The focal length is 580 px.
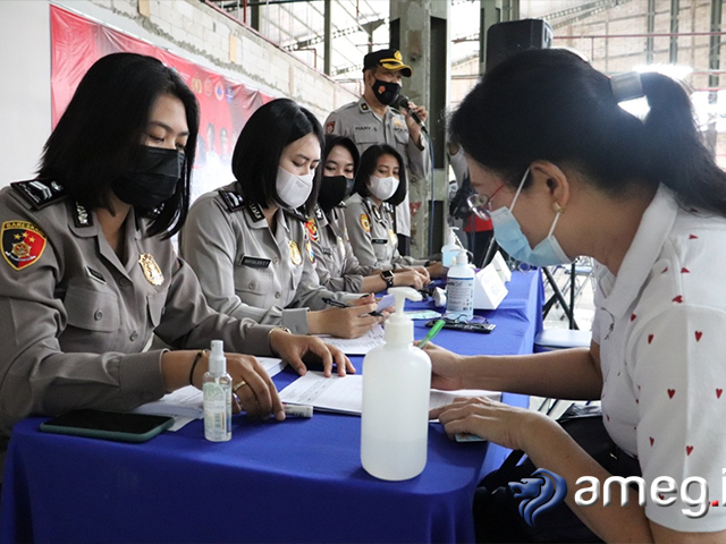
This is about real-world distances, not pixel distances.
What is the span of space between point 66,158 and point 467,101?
76cm

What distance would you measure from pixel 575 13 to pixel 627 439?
14.5 m

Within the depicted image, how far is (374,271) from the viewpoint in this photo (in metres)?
2.71

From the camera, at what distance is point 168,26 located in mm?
4166

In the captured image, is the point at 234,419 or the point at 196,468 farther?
the point at 234,419

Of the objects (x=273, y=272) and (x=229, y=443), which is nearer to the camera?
(x=229, y=443)

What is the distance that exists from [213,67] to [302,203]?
3.48m

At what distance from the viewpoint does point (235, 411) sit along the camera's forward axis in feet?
2.98

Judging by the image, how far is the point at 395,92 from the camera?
3.42 metres

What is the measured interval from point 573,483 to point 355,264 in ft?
6.86

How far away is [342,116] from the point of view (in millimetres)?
3495

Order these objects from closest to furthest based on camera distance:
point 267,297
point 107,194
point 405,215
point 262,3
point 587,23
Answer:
point 107,194 < point 267,297 < point 405,215 < point 262,3 < point 587,23

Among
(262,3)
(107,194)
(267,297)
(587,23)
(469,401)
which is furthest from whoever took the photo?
(587,23)

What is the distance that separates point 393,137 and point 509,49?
84cm

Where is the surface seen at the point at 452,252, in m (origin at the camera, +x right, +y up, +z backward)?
(0.37, 0.08, -2.40)

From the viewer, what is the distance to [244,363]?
0.90 m

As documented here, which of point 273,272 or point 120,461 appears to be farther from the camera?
point 273,272

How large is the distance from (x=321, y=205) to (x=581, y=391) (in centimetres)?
180

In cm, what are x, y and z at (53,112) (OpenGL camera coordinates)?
(-163, 84, -310)

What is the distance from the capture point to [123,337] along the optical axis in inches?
45.4

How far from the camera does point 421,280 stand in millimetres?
2242

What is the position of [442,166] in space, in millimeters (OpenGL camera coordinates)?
(602, 798, -4369)

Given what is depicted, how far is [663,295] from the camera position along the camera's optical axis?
65cm
